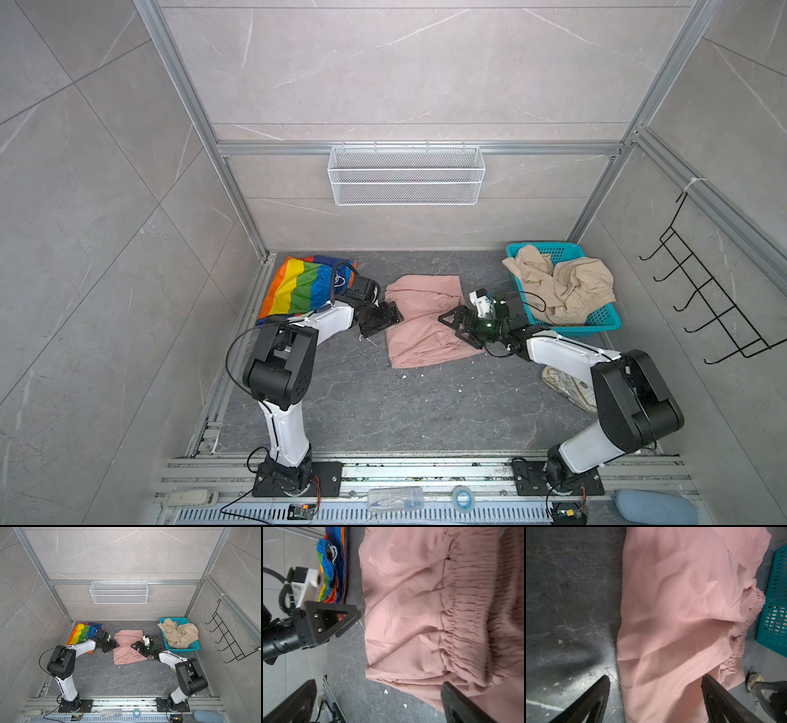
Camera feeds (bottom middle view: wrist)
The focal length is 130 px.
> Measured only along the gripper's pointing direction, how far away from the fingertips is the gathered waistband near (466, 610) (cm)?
about 3.7 centimetres
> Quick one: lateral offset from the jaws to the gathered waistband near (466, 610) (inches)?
3.0 inches to the right
